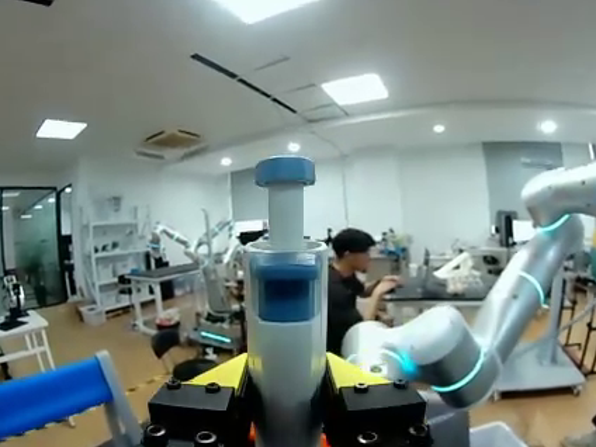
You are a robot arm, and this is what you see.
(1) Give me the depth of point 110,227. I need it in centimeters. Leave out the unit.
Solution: 418.8
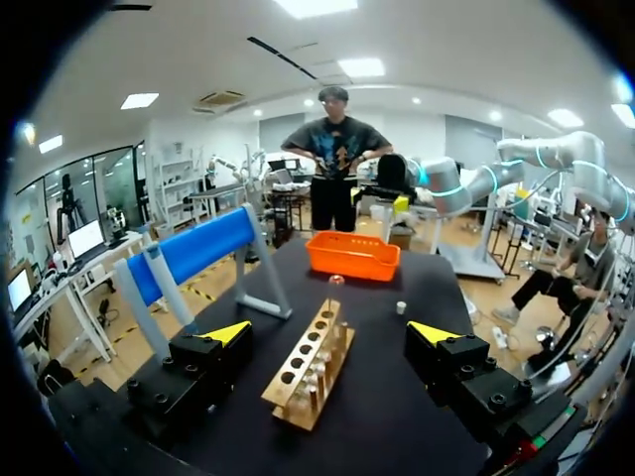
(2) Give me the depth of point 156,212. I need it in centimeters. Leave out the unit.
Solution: 346.4
